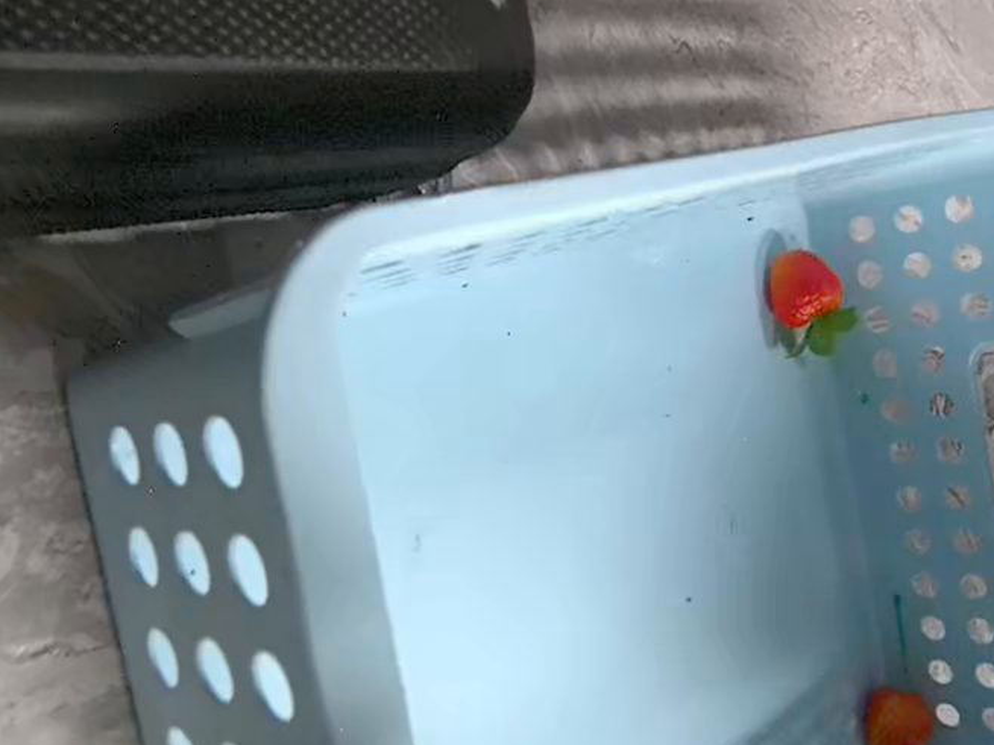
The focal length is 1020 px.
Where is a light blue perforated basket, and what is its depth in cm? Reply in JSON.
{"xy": [533, 554], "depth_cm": 24.2}
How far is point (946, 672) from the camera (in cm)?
34.7
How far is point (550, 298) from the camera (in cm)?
25.0
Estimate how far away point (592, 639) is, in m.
0.255
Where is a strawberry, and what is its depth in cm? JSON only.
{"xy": [806, 289], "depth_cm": 31.7}
